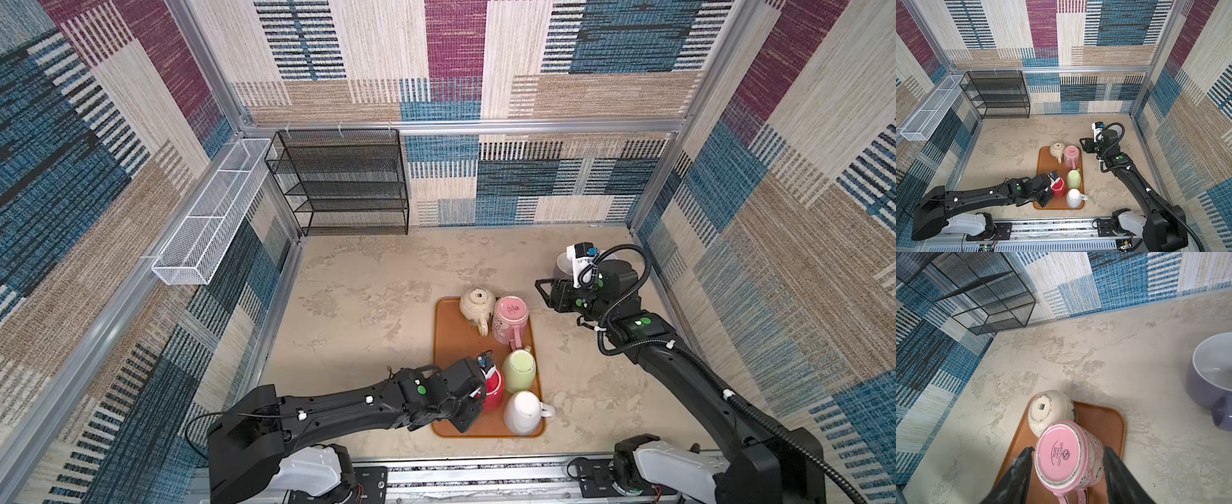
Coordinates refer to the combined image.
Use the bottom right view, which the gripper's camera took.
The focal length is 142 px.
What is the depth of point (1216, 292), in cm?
33.1
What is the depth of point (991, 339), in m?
0.83
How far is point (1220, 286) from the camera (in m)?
0.34
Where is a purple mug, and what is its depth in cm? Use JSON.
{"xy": [1228, 374], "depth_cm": 24.5}
